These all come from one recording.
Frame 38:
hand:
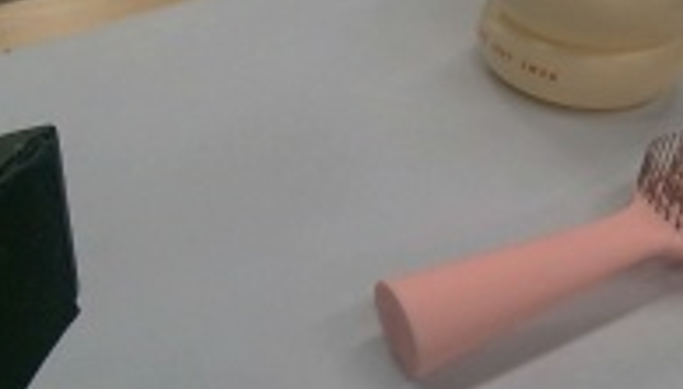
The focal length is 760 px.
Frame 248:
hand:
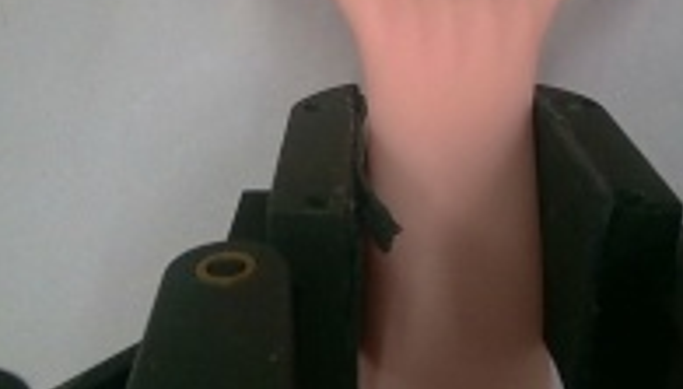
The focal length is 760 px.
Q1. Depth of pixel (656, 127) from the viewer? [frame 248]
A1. Pixel (656, 127) is at a depth of 11.5 centimetres.

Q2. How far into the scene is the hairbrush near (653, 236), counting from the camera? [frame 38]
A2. The hairbrush near (653, 236) is at a depth of 25.6 centimetres.

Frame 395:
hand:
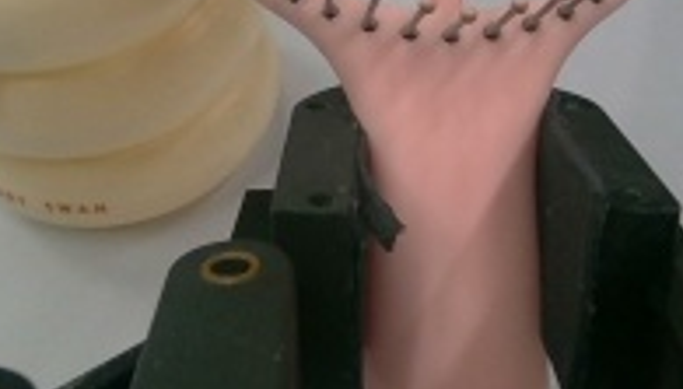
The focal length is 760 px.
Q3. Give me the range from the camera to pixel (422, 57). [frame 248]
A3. In camera coordinates, pixel (422, 57) has a depth of 9.0 centimetres.

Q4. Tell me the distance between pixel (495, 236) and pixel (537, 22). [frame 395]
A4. The actual distance between pixel (495, 236) and pixel (537, 22) is close to 2.6 centimetres.

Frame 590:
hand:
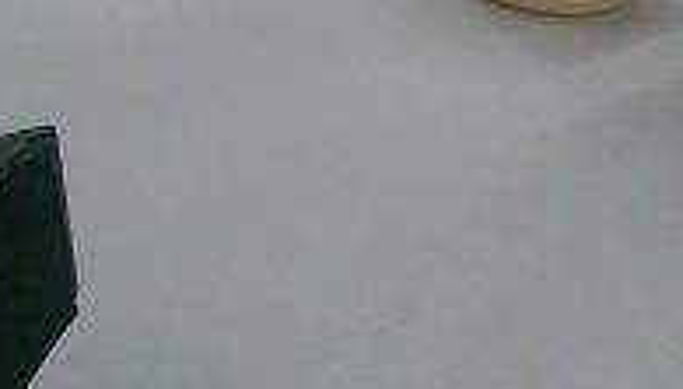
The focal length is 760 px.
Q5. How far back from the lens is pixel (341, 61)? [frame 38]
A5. Looking through the camera, pixel (341, 61) is about 38.5 centimetres away.

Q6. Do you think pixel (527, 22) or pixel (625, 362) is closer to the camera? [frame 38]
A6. Out of pixel (527, 22) and pixel (625, 362), closest to the camera is pixel (625, 362).

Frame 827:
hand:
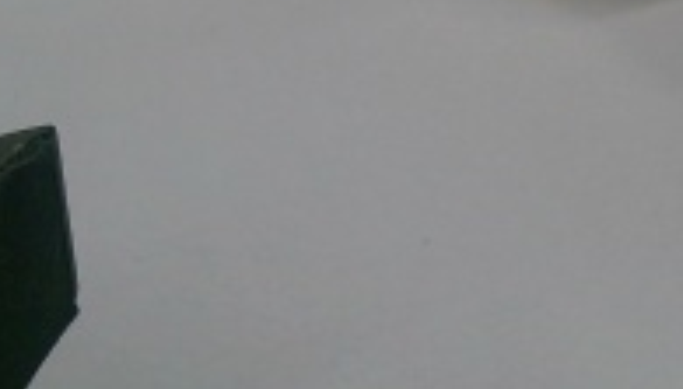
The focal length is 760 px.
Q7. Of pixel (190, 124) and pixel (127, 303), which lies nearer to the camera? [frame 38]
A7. Between pixel (190, 124) and pixel (127, 303), the one that comes first in depth is pixel (127, 303).

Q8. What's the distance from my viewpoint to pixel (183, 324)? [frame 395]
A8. The depth of pixel (183, 324) is 6.7 centimetres.

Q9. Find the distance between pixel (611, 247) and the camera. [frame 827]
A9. The estimated depth of pixel (611, 247) from the camera is 20.9 centimetres.

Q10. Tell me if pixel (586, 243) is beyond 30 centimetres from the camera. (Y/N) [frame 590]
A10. N.

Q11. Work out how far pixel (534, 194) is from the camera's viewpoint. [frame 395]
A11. From where the picture was taken, pixel (534, 194) is about 9.3 centimetres away.

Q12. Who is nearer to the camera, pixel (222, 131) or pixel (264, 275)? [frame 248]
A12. Looking at pixel (222, 131) and pixel (264, 275), what sits nearer the lens is pixel (264, 275).

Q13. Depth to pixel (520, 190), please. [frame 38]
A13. Measured from the camera, pixel (520, 190) is 30.9 centimetres away.

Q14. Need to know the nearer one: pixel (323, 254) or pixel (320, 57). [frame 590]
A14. Out of pixel (323, 254) and pixel (320, 57), closest to the camera is pixel (323, 254).

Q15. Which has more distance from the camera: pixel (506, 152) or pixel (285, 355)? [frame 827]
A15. Seen from the camera, of pixel (285, 355) and pixel (506, 152) the further one is pixel (506, 152).

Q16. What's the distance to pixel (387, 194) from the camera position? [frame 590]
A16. In camera coordinates, pixel (387, 194) has a depth of 24.3 centimetres.

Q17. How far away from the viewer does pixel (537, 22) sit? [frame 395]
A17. Pixel (537, 22) is at a depth of 8.7 centimetres.

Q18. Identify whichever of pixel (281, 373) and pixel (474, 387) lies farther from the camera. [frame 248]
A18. Of pixel (281, 373) and pixel (474, 387), the more distant from the viewpoint is pixel (474, 387).

